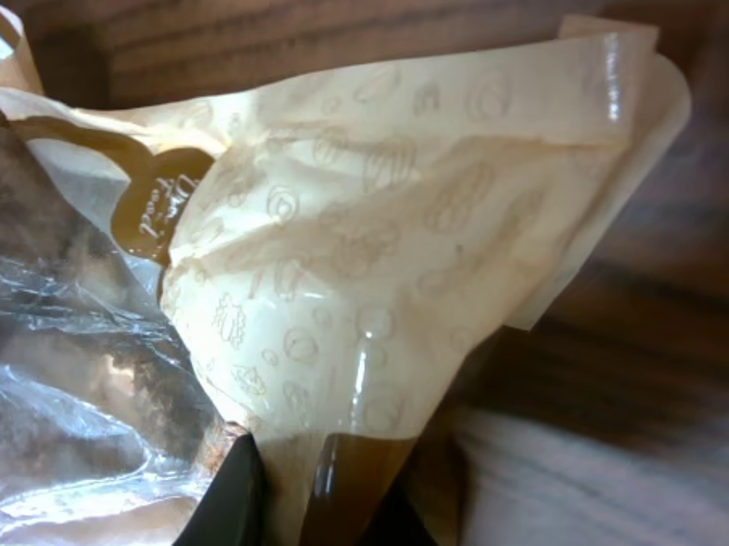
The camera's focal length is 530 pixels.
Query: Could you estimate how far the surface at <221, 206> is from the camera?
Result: 8.7 centimetres.
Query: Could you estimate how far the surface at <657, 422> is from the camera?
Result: 8.6 centimetres.
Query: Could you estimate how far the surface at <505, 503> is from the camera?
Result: 10.6 centimetres.
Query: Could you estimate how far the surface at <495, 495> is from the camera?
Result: 10.7 centimetres.
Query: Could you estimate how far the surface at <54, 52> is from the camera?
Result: 13.7 centimetres.
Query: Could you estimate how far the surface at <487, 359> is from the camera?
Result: 9.8 centimetres.
